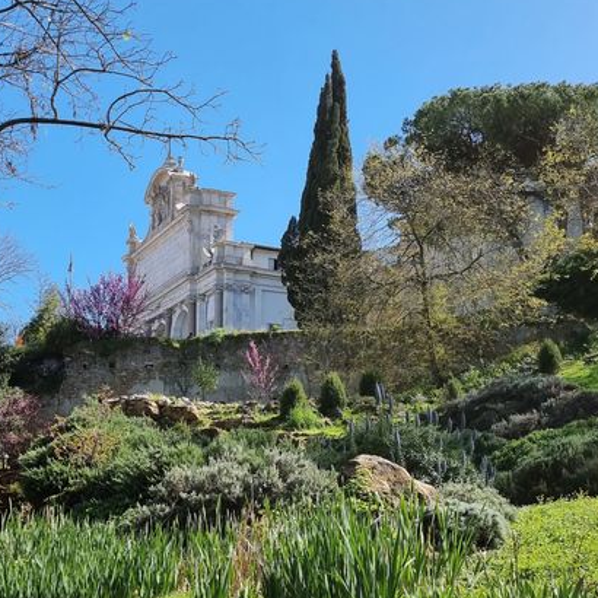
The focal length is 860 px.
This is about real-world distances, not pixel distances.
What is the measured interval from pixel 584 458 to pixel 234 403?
13.7 m

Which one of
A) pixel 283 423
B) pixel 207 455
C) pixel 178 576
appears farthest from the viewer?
pixel 283 423

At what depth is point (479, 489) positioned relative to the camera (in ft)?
27.6

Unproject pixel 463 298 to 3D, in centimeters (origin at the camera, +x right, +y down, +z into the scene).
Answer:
(395, -2, 2063)

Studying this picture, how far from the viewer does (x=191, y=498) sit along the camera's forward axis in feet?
27.9

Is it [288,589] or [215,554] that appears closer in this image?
[288,589]

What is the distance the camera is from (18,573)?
521cm

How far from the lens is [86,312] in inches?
1032

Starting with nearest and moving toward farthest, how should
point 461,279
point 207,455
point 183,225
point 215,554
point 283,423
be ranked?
point 215,554, point 207,455, point 283,423, point 461,279, point 183,225

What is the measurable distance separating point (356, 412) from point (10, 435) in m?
7.19

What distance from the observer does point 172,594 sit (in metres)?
5.65

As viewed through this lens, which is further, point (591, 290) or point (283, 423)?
point (591, 290)

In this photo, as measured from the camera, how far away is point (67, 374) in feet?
79.2

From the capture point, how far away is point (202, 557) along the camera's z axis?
4778 millimetres

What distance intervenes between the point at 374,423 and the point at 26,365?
47.4 ft

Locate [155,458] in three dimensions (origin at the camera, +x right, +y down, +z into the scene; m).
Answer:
(-1.80, 2.00, 10.81)

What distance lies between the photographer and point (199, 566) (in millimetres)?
4606

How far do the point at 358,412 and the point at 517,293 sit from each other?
5.02 m

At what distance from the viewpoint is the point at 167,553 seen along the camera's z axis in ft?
18.7

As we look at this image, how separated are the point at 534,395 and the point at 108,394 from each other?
40.5 ft

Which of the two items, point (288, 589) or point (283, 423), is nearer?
point (288, 589)

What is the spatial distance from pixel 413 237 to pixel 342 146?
9.76 meters

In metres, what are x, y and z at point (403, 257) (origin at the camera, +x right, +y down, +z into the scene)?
(2.60, -1.04, 21.33)
